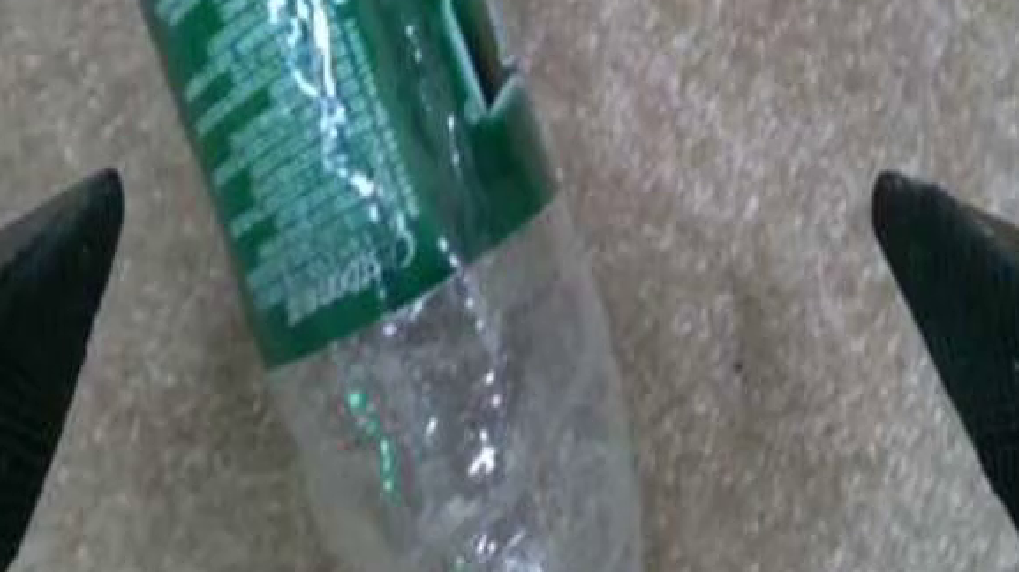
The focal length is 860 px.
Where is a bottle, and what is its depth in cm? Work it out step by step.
Location: (424, 311)
Edge pixels: (234, 261), (545, 155)
Size in the image = sqrt((545 - 234)^2 + (261 - 155)^2) = 329 px
Physical size: about 5.2 cm
Depth = focal length * physical size / size in the image = 860 * 5.2 / 329 = 13.6 cm
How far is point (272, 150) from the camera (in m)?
0.13
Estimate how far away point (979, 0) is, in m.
0.22
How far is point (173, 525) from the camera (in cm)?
17.3
